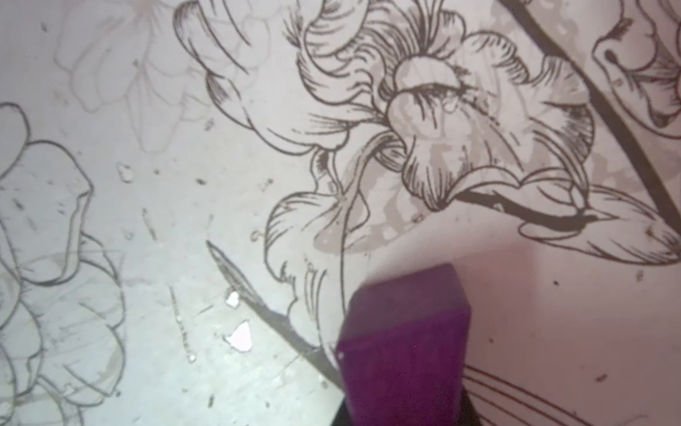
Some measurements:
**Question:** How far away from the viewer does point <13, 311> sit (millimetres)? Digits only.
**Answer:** 119

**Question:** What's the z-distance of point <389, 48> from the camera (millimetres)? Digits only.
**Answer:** 93

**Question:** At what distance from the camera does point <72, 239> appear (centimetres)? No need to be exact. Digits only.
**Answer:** 11

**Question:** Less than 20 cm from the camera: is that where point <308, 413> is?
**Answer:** yes

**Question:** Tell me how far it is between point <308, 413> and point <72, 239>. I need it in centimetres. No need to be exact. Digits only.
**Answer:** 7

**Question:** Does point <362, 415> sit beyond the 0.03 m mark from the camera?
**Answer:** yes

